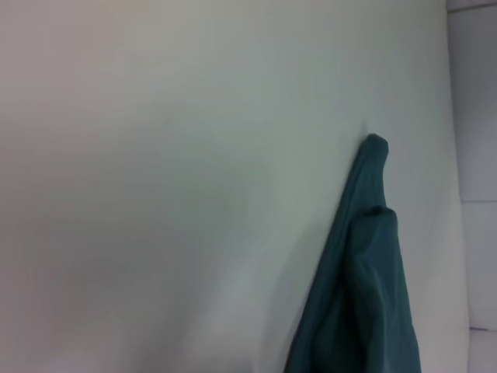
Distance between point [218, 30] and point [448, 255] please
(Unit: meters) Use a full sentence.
distance from point [218, 30] to point [448, 255] is roughly 0.734 m

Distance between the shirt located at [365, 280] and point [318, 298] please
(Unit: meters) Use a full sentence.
distance from the shirt located at [365, 280] to point [318, 298] is roughly 0.034 m

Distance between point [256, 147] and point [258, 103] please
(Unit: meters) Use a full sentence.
distance from point [256, 147] to point [258, 103] is roughly 0.019 m

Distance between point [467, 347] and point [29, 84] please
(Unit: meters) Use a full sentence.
distance from point [467, 347] to point [29, 84] is roughly 1.191 m

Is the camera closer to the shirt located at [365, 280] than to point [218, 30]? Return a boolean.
false

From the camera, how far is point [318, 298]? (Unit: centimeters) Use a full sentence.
The depth of point [318, 298] is 24.6 cm.

